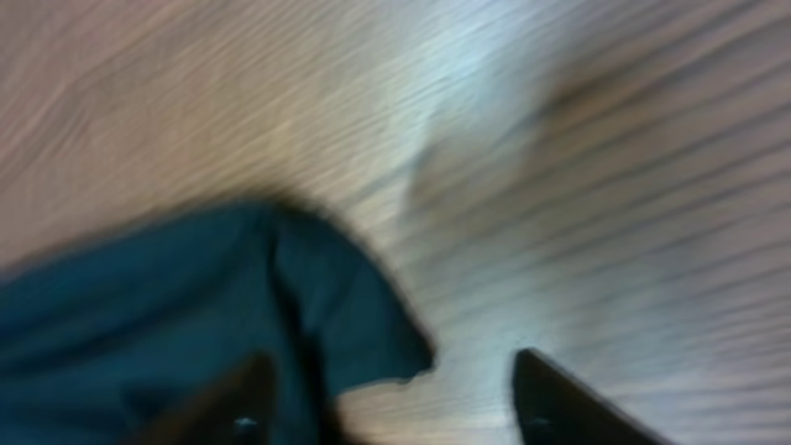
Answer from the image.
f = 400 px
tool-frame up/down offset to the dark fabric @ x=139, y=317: Down by 0.077m
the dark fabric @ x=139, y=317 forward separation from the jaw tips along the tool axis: 0.116m
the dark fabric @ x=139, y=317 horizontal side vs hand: Left
